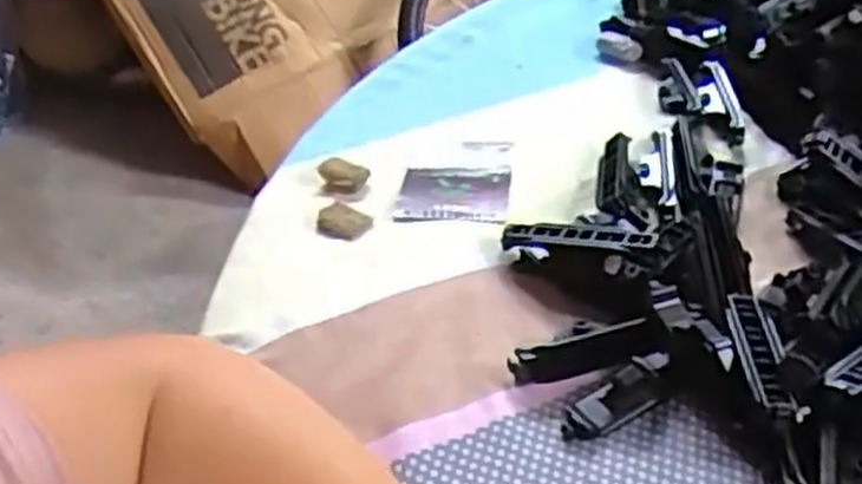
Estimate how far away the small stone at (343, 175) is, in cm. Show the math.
Edges: (317, 172), (370, 172)
Physical span ≈ 3.0 cm
Span in pixels = 370 − 317 = 53 px
Focal length ≈ 920 px
Depth = focal length × physical span ÷ span in pixels = 920 × 3.0 ÷ 53 = 52.1 cm
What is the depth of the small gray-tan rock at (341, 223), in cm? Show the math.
Edges: (316, 220), (373, 220)
Physical span ≈ 3.1 cm
Span in pixels = 373 − 316 = 57 px
Depth = focal length × physical span ÷ span in pixels = 920 × 3.1 ÷ 57 = 50.0 cm
